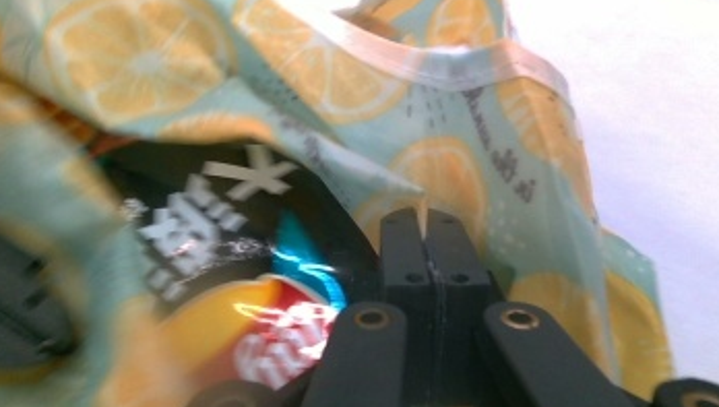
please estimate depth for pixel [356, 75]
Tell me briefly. 14.1cm, roughly.
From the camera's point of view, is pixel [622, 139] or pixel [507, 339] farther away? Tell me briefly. The more distant is pixel [622, 139].
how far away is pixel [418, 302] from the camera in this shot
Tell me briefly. Approximately 7.7cm.
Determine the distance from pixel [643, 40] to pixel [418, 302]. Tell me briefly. Best guess: 26.4cm.
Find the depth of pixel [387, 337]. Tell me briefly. 6.4cm from the camera.
